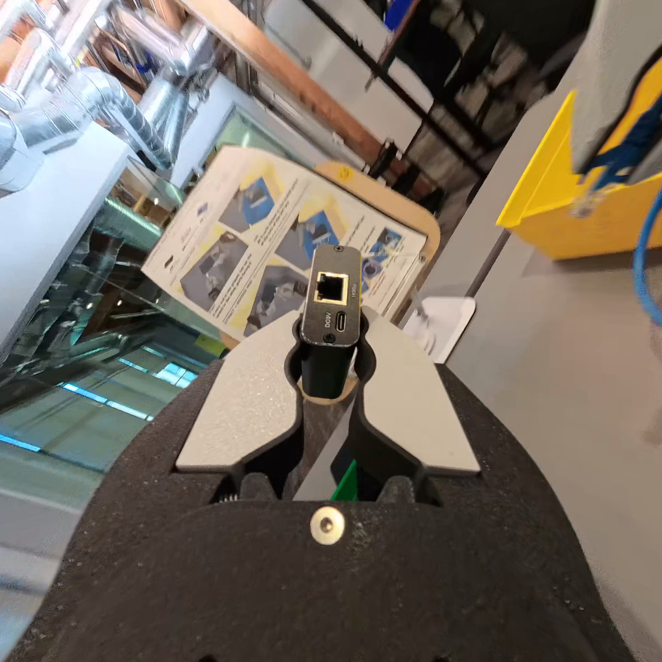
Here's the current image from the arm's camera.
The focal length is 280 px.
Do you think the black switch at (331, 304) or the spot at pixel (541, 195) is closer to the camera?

black switch at (331, 304)

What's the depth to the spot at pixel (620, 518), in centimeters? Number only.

21.6

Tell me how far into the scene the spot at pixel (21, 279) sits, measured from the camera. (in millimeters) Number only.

2134

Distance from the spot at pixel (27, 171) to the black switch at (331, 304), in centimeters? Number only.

312.0

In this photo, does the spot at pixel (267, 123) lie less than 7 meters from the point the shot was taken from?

yep

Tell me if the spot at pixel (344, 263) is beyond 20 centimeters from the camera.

nope

